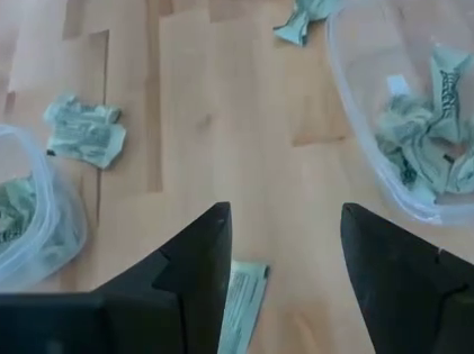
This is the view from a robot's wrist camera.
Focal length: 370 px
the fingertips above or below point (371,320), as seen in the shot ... above
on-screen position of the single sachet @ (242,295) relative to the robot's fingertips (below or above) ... below
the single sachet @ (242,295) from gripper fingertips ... 0.11m
